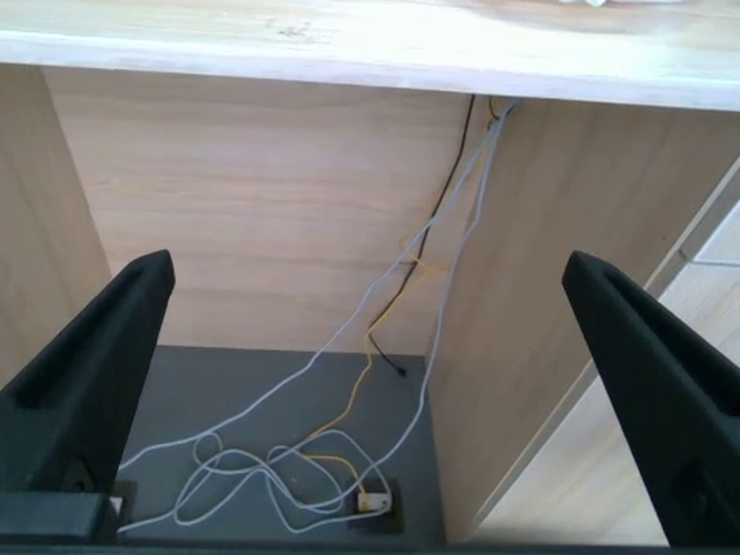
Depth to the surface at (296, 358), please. 132.4 cm
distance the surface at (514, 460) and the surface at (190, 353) 84.9 cm
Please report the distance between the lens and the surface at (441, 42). 33.5 cm
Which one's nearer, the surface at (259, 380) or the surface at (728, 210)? The surface at (728, 210)
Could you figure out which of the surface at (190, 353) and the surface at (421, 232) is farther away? The surface at (190, 353)
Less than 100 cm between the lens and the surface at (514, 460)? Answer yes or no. Yes
